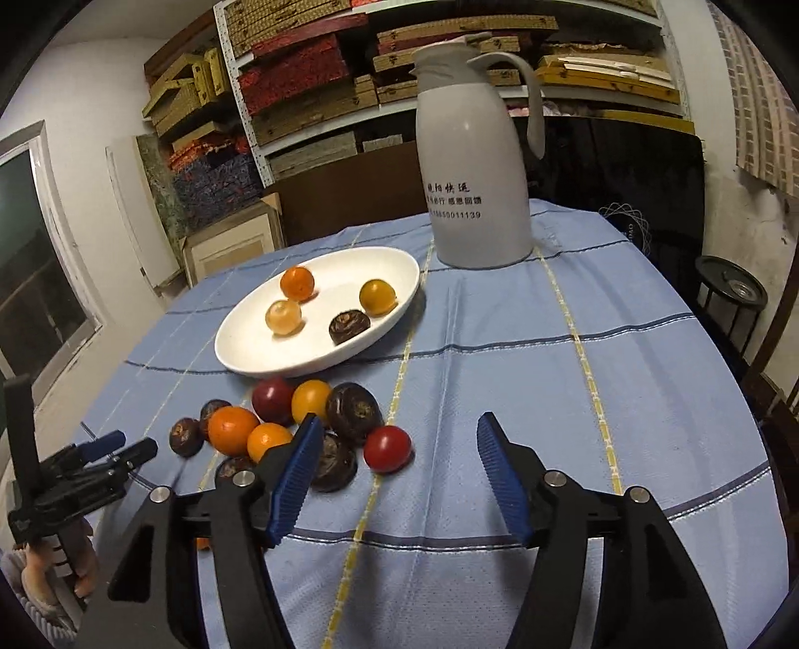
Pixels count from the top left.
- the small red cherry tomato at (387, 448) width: 0.032 m
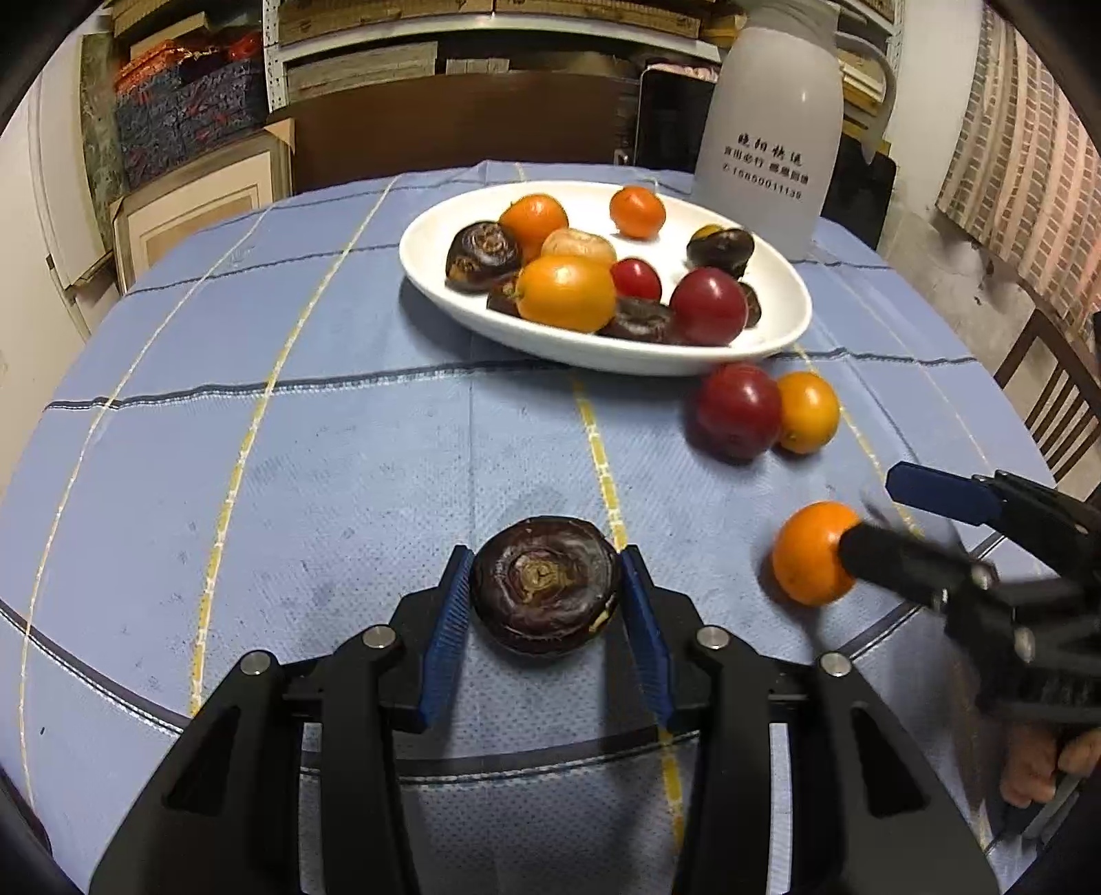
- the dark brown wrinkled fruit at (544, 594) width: 0.041 m
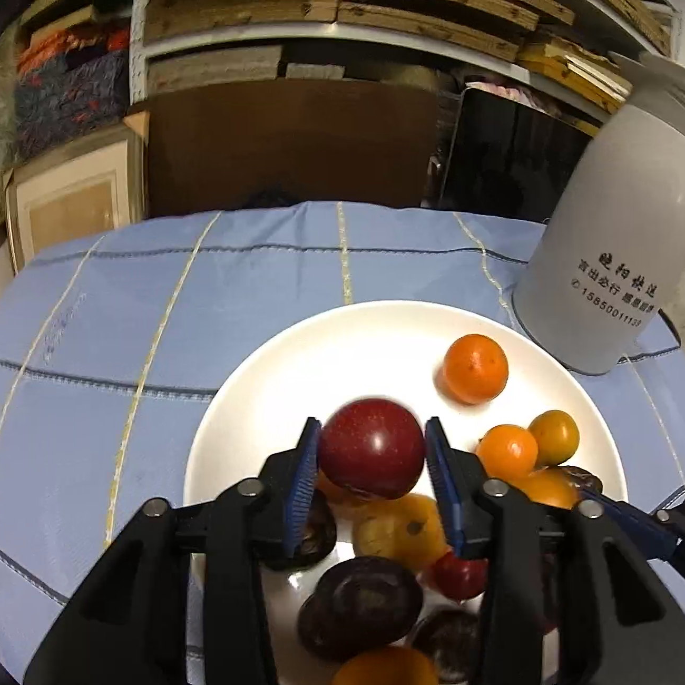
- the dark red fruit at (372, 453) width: 0.036 m
